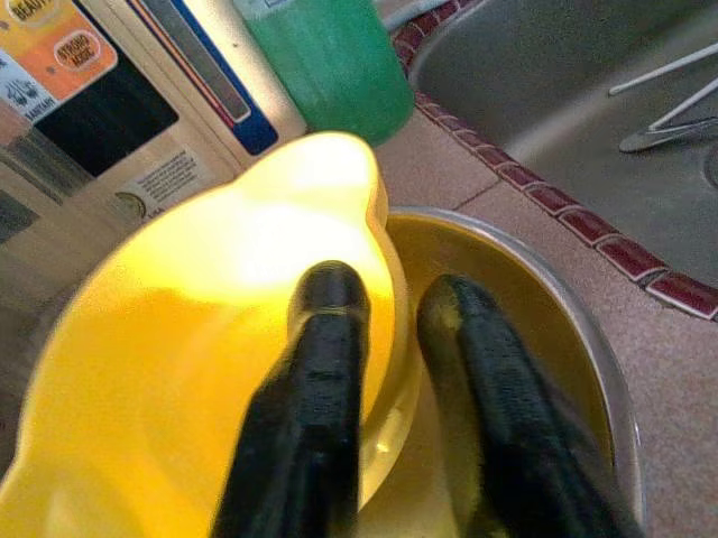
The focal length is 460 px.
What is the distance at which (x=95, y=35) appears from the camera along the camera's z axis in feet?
0.589

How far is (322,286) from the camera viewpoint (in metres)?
0.094

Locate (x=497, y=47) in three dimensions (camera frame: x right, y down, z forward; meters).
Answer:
(0.099, -0.162, 0.325)

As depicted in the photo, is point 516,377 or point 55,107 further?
point 55,107

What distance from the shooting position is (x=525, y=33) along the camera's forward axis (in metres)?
0.327

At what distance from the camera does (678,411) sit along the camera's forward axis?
111mm

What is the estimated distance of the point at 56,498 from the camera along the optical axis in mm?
126

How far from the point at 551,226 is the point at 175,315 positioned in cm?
14.2

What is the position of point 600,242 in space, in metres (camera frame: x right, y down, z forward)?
(0.081, -0.009, 0.151)

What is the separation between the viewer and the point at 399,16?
0.320m

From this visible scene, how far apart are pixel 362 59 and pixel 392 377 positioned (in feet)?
0.579

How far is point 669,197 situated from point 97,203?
35.4cm

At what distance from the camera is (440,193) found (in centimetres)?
19.9

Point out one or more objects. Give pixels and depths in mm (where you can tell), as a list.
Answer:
- steel dish [561, 370]
- green bottle [330, 55]: 207 mm
- yellow bowl [201, 336]: 166 mm

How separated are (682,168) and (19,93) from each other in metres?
0.394

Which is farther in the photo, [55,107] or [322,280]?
[55,107]

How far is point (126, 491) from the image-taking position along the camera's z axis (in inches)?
5.36

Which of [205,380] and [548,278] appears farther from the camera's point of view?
[205,380]
